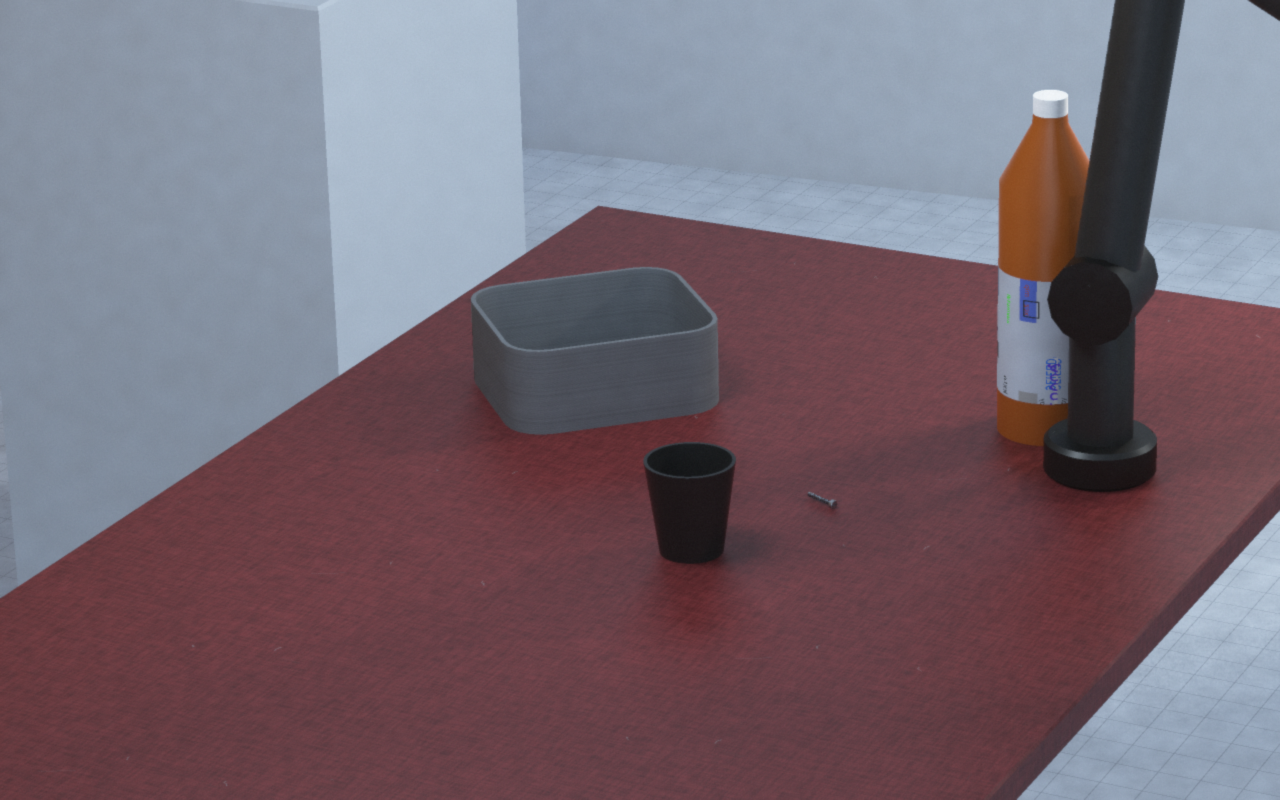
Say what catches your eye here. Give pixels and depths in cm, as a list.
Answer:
- bottle (1032, 266): 362.7 cm

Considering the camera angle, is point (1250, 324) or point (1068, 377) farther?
point (1250, 324)

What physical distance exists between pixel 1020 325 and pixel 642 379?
1.139 ft

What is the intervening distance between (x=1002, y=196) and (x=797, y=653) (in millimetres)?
532

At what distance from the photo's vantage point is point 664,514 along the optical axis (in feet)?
11.35

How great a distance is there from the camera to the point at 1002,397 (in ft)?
12.13

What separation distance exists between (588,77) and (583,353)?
321.9cm

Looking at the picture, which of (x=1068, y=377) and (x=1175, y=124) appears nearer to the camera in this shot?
(x=1068, y=377)

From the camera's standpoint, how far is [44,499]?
5.13 meters

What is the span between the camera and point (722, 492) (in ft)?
11.32

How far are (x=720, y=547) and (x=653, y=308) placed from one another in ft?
1.59

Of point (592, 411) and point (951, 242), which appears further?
point (951, 242)

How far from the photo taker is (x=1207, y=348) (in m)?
3.90

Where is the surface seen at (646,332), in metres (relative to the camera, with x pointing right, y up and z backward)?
(0.006, 0.064, -3.925)

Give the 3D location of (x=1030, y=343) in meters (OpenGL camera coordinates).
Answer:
(0.342, 0.049, -3.654)

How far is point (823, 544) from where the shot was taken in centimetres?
350.3

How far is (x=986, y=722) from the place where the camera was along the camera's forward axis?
3188 mm

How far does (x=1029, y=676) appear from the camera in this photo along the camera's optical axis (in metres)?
3.26
